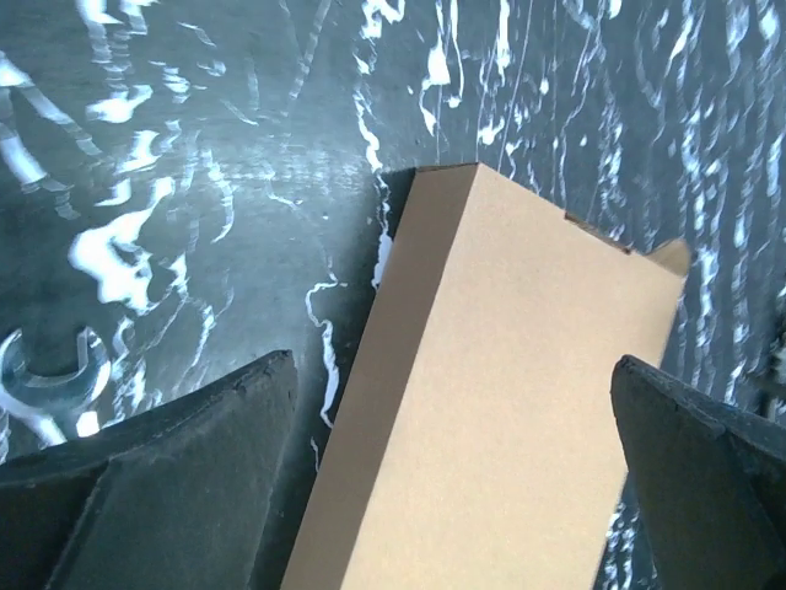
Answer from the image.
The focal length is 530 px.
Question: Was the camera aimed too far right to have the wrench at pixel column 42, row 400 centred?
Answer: yes

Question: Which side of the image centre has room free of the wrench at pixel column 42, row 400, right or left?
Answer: right

